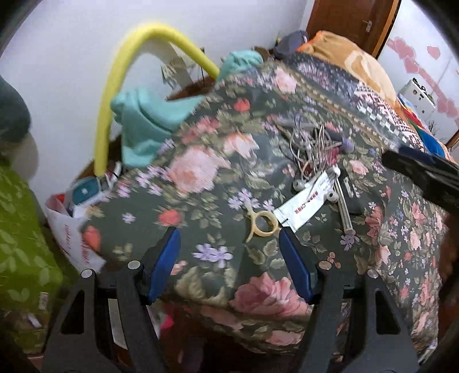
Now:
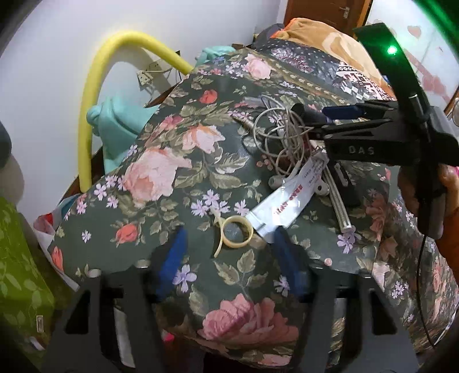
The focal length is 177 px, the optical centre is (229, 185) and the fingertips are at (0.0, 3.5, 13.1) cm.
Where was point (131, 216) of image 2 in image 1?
[174, 203]
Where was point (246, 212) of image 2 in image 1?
[272, 209]
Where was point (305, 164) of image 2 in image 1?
[321, 175]
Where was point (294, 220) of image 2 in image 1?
[308, 219]
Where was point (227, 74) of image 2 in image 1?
[258, 85]
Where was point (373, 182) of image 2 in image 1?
[375, 196]
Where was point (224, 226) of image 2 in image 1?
[255, 218]
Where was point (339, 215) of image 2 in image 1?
[344, 219]
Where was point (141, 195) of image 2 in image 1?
[184, 186]
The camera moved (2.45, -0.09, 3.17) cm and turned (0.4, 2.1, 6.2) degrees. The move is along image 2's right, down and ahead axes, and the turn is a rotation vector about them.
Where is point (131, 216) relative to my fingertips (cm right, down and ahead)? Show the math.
Match in image 1: (174, 203)
Lens distortion: too large to triangulate
Depth: about 12.5 cm
Right of the camera: about -7.9 cm
Down from the camera: about 2.5 cm
Offset = (right, down, depth) - fingertips = (-7.9, 2.5, 12.5) - (0.0, 3.5, 13.1) = (-7.9, -1.0, -0.6) cm
Is that point where the fingertips would close? no
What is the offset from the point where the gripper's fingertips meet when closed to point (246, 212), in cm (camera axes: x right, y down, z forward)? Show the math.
Match in image 1: (272, 209)
Lens distortion: small
With the camera's turn undone = (272, 209) rotated by (-0.4, -2.1, -6.2) degrees = (268, 206)
Disparity in x = 268 - 246 = 22 px
Pixels from centre = 268 - 229 = 39 px
Depth = (focal length * move right - pixels from centre * move ahead) / disparity = (177 * 2.45 - 39 * 3.17) / 22 = (433.65 - 123.63) / 22 = 310.02 / 22 = 14.1 cm
Right of the camera = (x - centre x) * depth / focal length = (246 - 229) * 14.1 / 177 = 1.4 cm
Down from the camera = (y - centre y) * depth / focal length = (212 - 185) * 14.1 / 177 = 2.2 cm
Offset = (right, down, depth) - fingertips = (1.4, 2.2, 14.1) - (0.0, 3.5, 13.1) = (1.4, -1.3, 1.0) cm
Is that point where the fingertips would close? maybe
